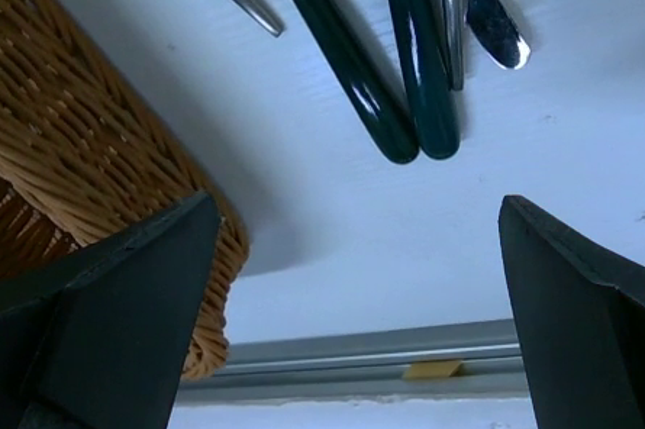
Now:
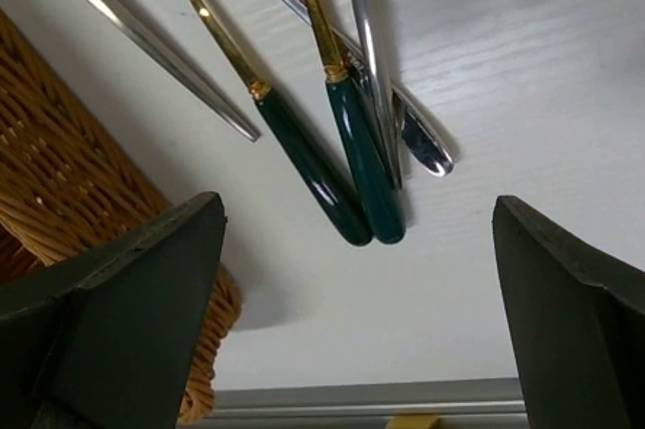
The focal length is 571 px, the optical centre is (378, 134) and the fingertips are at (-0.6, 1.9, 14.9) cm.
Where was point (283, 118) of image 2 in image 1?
[317, 1]
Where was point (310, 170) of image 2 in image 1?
[348, 69]
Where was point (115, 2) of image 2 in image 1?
out of view
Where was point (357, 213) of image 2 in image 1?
[402, 123]
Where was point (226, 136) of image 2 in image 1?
[242, 32]
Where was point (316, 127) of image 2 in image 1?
[358, 13]
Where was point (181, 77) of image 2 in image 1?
out of view
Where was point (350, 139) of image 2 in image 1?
[403, 25]
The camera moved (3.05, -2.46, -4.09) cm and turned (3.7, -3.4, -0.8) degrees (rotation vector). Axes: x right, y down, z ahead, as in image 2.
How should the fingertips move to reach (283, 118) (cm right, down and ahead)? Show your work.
Same point in image 1: (317, 1)
Lens distortion: small
Without the rotation = (317, 1) rotated by (-3.7, 3.4, 0.8) degrees = (353, 39)
Disparity in y = 39 - 118 = -79 px
Pixels from centre = 39 - 134 = -95 px
Depth = (focal length * move down - pixels from centre * move ahead) / disparity = (571 * (-2.46) - (-95) * (-4.09)) / (-79) = (-1404.66 - 388.55) / (-79) = -1793.21 / (-79) = 22.7 cm
Right of the camera = (x - centre x) * depth / focal length = (283 - 378) * 22.7 / 571 = -3.8 cm
Down from the camera = (y - centre y) * depth / focal length = (118 - 134) * 22.7 / 571 = -0.6 cm
From the fingertips = (right, down, depth) - fingertips = (-3.8, -0.6, 22.7) - (-0.6, 1.9, 14.9) = (-3.2, -2.5, 7.8) cm
Between the fingers? no
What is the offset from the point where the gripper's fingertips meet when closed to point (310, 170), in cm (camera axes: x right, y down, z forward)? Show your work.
Same point in image 1: (348, 69)
Lens distortion: small
Without the rotation = (348, 69) rotated by (-3.7, 3.4, 0.8) degrees = (383, 106)
Disparity in x = 383 - 310 = 73 px
Pixels from centre = 383 - 378 = 5 px
Depth = (focal length * move right - pixels from centre * move ahead) / disparity = (571 * 3.05 - 5 * (-4.09)) / 73 = (1741.55 - (-20.45)) / 73 = 1762 / 73 = 24.1 cm
Right of the camera = (x - centre x) * depth / focal length = (310 - 378) * 24.1 / 571 = -2.9 cm
Down from the camera = (y - centre y) * depth / focal length = (170 - 134) * 24.1 / 571 = 1.5 cm
From the fingertips = (right, down, depth) - fingertips = (-2.9, 1.5, 24.1) - (-0.6, 1.9, 14.9) = (-2.3, -0.4, 9.2) cm
Between the fingers? no
